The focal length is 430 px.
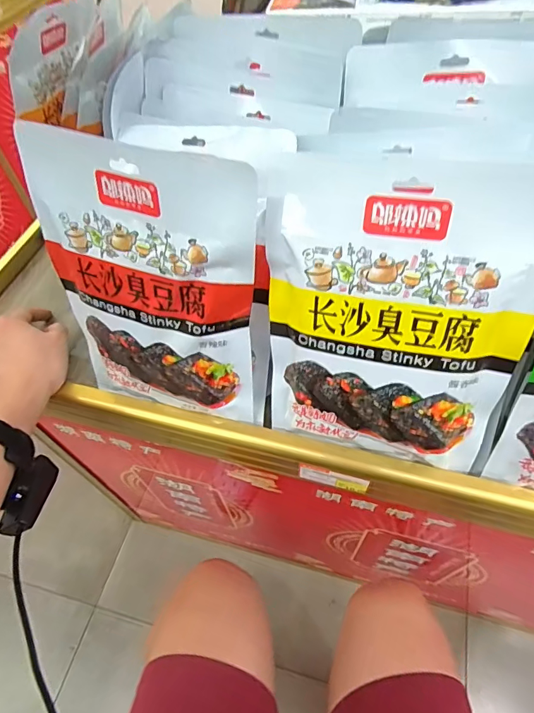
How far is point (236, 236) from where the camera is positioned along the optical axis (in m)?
0.292

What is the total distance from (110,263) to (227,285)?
0.096 metres

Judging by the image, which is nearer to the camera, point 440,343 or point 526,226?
point 526,226

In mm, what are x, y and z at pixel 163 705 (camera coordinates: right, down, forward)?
(-106, 360, 444)

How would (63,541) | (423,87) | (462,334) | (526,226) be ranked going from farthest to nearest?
(63,541) > (423,87) > (462,334) > (526,226)

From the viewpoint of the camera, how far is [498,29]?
380mm

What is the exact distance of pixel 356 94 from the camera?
0.385m

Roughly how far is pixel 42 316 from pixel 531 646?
3.722 feet

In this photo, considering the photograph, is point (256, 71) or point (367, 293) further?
point (256, 71)

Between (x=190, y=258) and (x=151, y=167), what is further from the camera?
(x=190, y=258)

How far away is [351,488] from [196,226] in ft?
0.951

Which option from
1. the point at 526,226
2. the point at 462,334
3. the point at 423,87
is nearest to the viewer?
the point at 526,226

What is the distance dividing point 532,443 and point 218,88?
41.4cm

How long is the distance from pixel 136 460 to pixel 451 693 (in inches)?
26.34

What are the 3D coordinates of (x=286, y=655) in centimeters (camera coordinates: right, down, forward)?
(4.1, 62.4, 89.7)

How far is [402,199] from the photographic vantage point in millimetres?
265

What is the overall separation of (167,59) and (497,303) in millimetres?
367

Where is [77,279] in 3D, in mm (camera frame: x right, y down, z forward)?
(-162, -65, 369)

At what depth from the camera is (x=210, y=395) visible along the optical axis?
0.407 meters

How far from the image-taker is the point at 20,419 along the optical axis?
0.402 meters

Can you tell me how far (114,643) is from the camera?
0.898 metres

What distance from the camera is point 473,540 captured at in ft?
3.359

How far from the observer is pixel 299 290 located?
1.040 ft
